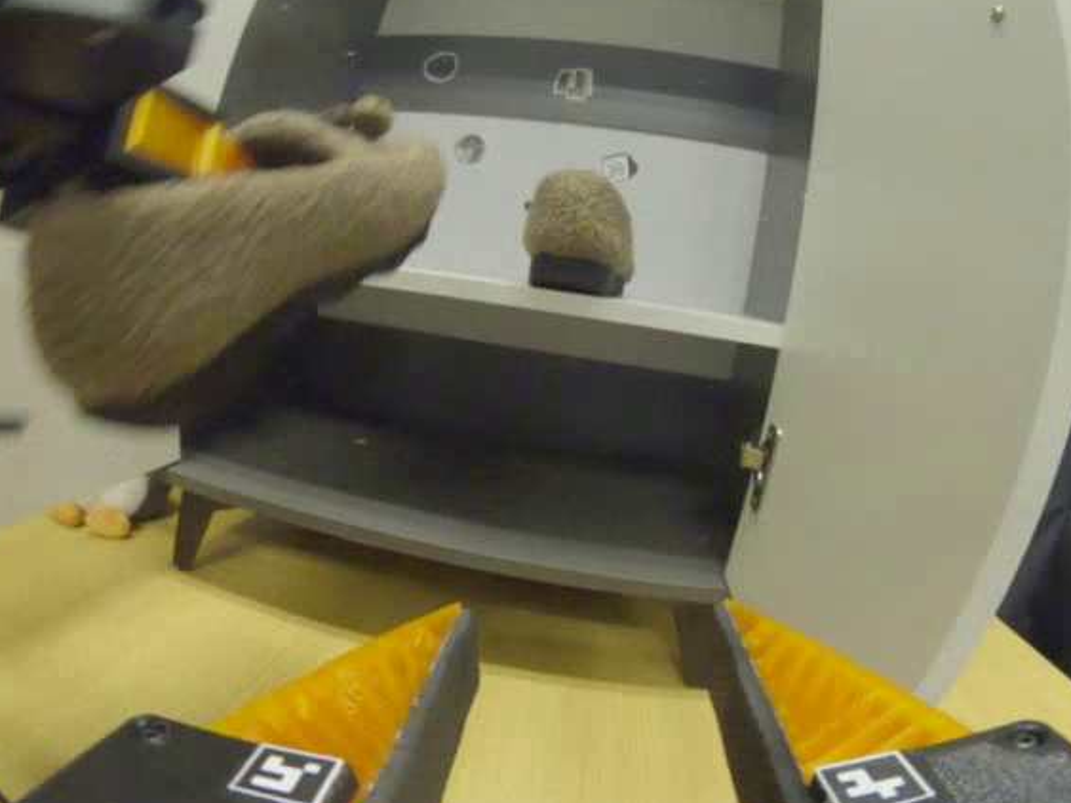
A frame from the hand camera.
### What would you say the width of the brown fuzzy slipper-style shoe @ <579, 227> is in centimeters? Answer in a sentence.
The brown fuzzy slipper-style shoe @ <579, 227> is approximately 6.7cm in width.

